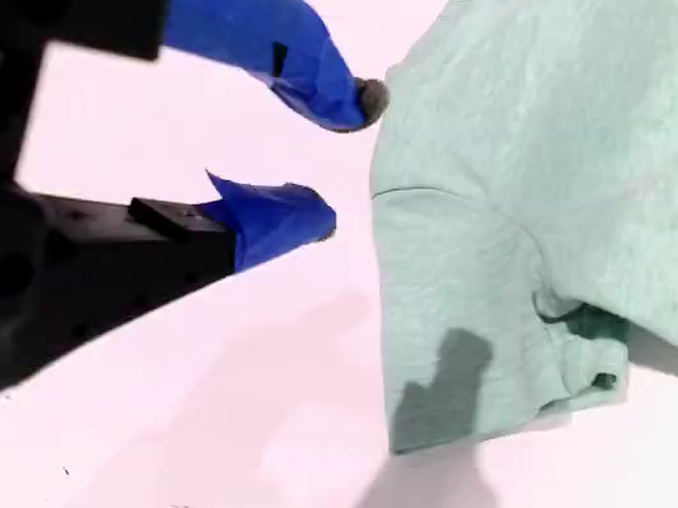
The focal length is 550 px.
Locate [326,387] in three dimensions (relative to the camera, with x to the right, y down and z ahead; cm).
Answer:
(-0.4, 4.7, 18.2)

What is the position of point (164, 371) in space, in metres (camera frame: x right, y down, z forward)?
(-0.073, 0.054, 0.244)

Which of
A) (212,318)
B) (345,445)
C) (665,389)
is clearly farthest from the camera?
(212,318)

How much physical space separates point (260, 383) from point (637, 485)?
12.4 cm

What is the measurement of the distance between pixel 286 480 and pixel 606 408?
10.0 centimetres

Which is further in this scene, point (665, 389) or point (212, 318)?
point (212, 318)

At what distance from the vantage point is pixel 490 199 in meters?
0.16

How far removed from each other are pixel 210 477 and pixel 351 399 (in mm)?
64

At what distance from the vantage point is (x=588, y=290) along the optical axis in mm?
132

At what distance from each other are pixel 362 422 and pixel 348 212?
84 millimetres

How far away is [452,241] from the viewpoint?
0.527 ft

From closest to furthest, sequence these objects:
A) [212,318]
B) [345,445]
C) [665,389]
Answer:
[665,389] < [345,445] < [212,318]

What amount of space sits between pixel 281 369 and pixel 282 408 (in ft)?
0.05

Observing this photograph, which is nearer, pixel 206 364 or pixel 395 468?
pixel 395 468

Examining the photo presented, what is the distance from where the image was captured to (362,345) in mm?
180

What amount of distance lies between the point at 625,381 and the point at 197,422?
0.15 m

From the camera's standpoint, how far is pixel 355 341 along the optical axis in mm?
182

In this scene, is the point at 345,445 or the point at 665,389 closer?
the point at 665,389

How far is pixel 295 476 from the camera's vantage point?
17.6cm

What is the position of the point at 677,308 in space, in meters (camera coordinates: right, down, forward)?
(0.075, 0.013, 0.121)

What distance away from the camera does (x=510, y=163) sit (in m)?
0.16

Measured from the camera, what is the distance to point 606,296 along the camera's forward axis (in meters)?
0.13

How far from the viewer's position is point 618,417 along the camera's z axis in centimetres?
12.3
